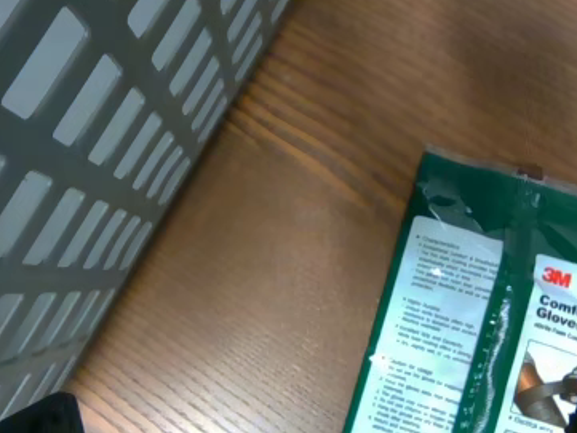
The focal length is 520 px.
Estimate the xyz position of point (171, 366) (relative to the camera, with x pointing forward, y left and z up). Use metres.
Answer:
(0.292, 0.065, -0.084)

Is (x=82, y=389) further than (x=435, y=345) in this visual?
Yes

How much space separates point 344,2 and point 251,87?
0.258 feet

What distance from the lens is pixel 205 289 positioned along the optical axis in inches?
11.75

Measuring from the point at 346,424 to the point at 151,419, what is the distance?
108 millimetres

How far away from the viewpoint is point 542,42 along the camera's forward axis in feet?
1.01

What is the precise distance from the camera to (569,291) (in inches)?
10.54

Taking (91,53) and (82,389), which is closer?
(91,53)

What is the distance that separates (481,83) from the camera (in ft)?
1.01

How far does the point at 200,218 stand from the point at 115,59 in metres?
0.16

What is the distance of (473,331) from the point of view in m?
0.27

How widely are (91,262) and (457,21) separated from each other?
0.25 m

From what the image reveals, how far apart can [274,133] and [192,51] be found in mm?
115

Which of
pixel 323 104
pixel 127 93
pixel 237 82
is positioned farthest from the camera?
pixel 323 104

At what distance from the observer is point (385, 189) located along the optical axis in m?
0.30

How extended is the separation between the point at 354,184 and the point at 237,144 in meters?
0.07

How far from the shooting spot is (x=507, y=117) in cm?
30.2

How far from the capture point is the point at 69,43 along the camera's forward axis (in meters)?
0.13

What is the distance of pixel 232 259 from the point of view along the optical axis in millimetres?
300

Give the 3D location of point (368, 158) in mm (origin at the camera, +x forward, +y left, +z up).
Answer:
(304, -47, 34)

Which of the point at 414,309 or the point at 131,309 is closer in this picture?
the point at 414,309

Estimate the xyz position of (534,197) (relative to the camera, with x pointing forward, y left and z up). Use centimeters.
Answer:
(28.5, -13.9, 1.1)

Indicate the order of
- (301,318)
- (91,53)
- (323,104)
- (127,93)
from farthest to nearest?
(323,104)
(301,318)
(127,93)
(91,53)
